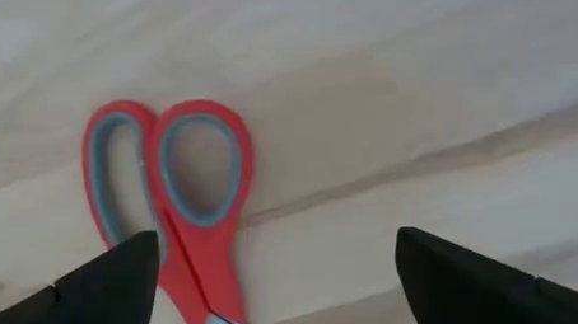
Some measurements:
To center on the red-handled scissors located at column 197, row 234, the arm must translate left.
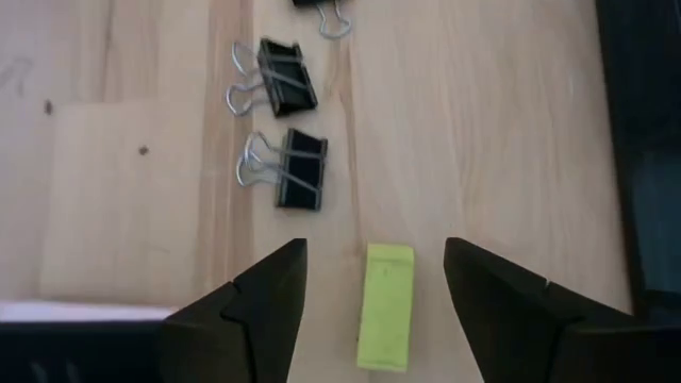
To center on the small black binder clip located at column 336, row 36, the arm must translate left.
